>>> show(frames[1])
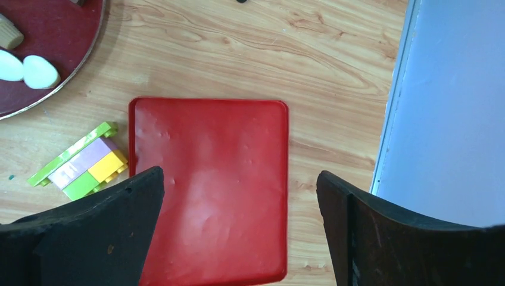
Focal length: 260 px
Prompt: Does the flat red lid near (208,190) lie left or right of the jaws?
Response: left

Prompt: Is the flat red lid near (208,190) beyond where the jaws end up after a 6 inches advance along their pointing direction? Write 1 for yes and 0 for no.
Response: 0

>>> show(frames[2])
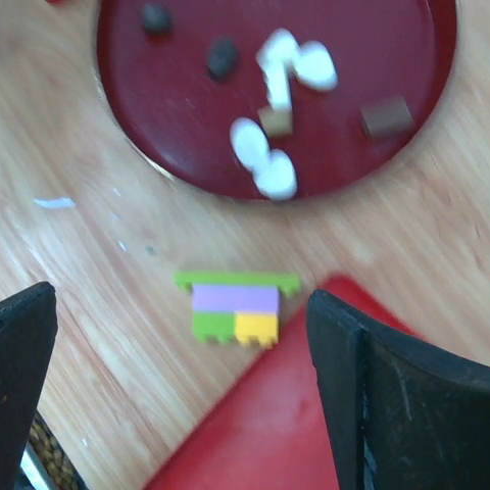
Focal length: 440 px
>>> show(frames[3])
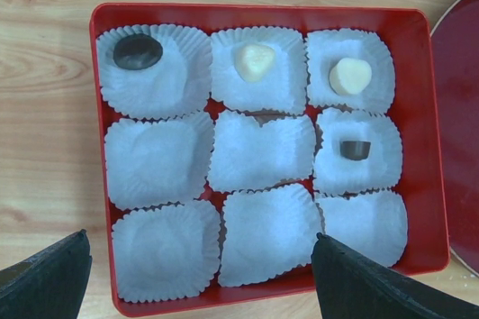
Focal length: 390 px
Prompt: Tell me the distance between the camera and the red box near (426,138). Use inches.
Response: 12.0

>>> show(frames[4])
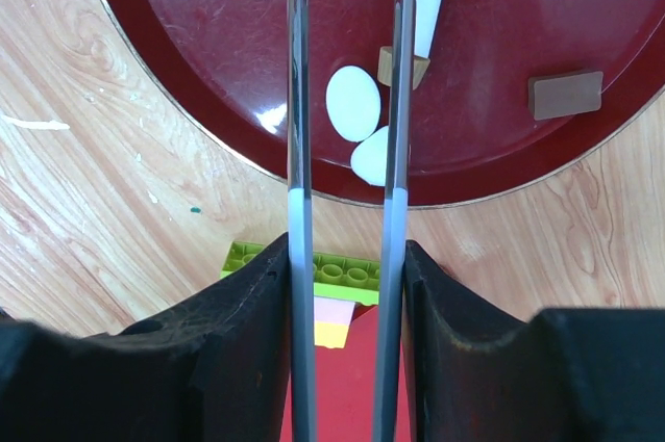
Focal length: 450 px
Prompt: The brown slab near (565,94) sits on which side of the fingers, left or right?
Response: right

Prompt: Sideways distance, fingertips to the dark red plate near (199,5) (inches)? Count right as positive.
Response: -3.0

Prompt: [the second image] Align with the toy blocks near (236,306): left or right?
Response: right

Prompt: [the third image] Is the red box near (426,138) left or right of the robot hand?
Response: right

